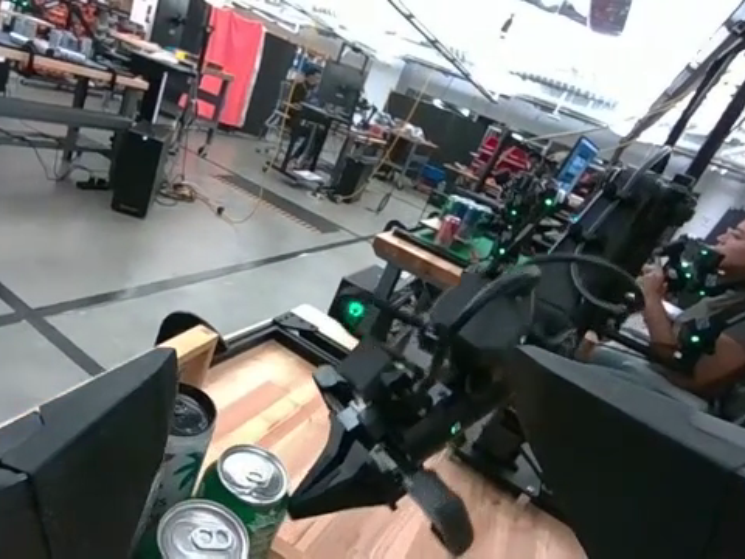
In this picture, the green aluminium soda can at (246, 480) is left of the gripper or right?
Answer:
Left.
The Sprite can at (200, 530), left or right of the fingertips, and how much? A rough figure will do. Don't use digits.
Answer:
Left by seven centimetres.
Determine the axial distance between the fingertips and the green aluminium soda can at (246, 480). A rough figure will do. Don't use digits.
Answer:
Eighteen centimetres.
